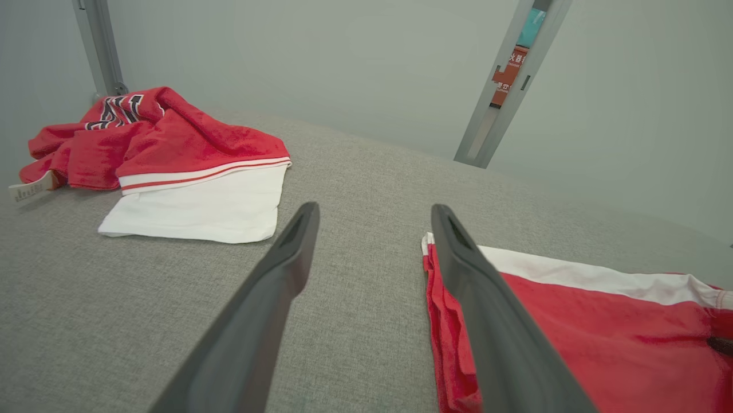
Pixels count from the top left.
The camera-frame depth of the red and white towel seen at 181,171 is 10.8 in.
